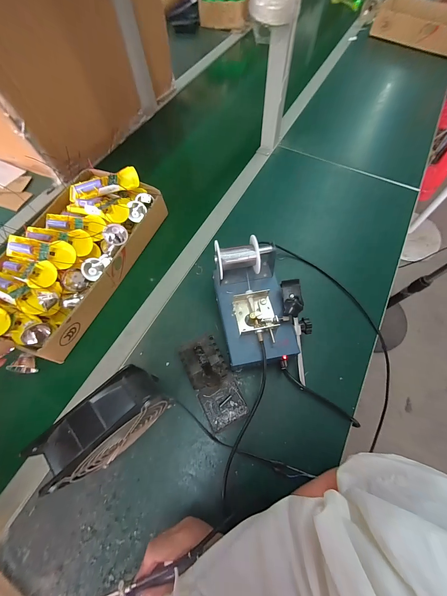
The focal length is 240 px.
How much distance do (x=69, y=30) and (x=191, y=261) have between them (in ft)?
1.802

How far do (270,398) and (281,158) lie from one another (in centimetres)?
59.7

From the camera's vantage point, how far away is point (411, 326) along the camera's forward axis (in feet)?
3.643

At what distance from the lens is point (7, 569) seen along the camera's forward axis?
0.301m

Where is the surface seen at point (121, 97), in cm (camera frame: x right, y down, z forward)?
(-27.6, -54.4, 65.1)

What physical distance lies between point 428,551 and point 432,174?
151.6 centimetres

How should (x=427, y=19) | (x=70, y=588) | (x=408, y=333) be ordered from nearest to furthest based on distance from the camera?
(x=70, y=588) → (x=427, y=19) → (x=408, y=333)

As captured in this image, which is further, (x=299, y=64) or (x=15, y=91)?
(x=299, y=64)

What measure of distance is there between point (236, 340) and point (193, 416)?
146 millimetres

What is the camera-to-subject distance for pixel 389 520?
163 millimetres

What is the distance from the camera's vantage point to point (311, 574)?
17.2 cm

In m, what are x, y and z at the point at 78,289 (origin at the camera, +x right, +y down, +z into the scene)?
(-0.273, -0.016, 0.453)

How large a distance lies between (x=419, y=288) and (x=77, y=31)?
1175 mm

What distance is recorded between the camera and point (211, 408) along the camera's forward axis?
1.299ft

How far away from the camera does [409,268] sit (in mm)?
1181

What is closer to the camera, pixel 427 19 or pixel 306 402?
pixel 306 402

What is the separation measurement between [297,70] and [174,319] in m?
1.716

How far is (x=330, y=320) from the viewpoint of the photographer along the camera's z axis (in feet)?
1.588

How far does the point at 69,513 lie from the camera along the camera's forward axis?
1.096 feet

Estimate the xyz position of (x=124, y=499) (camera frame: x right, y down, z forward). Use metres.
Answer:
(-0.142, 0.289, 0.344)

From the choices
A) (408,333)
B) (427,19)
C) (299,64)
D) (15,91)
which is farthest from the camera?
(299,64)

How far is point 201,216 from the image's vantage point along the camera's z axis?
2.110ft

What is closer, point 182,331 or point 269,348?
point 269,348
